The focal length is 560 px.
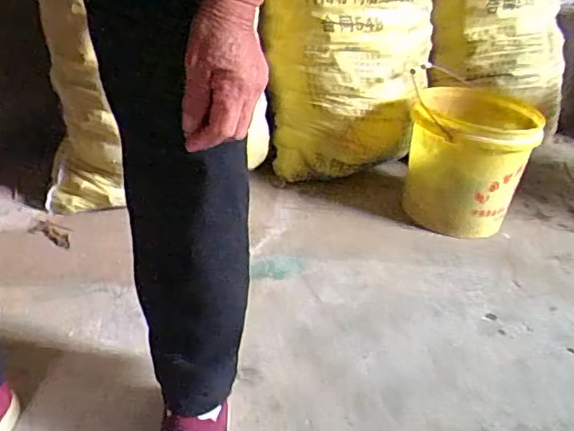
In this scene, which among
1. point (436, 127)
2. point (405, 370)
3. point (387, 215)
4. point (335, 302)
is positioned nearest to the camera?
point (405, 370)

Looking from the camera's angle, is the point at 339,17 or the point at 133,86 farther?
the point at 339,17

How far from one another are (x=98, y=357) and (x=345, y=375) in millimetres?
369

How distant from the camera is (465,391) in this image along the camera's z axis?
0.868m

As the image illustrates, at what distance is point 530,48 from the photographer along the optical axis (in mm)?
1439

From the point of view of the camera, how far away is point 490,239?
1305mm

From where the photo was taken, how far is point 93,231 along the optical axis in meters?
1.069

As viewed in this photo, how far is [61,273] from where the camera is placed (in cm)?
97.7

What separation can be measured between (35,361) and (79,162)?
1.450 ft

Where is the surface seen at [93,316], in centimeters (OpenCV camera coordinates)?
(-30.6, 15.9, 88.1)

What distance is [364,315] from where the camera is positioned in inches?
39.00

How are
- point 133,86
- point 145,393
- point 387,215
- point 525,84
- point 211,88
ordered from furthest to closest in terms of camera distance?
point 525,84, point 387,215, point 145,393, point 133,86, point 211,88

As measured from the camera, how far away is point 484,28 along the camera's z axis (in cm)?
138.2

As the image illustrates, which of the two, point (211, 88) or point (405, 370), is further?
point (405, 370)

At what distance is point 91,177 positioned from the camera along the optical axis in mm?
1102

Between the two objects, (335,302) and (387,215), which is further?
(387,215)

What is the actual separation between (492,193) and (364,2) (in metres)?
0.488

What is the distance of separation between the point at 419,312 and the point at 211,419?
0.485 meters

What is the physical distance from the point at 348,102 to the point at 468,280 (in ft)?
1.576

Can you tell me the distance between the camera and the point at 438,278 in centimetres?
112.6

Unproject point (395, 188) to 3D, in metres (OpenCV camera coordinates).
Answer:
(0.262, -0.065, 1.345)

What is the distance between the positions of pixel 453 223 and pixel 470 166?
0.134 metres

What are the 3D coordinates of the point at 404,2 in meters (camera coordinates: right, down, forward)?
(0.260, -0.472, 1.239)
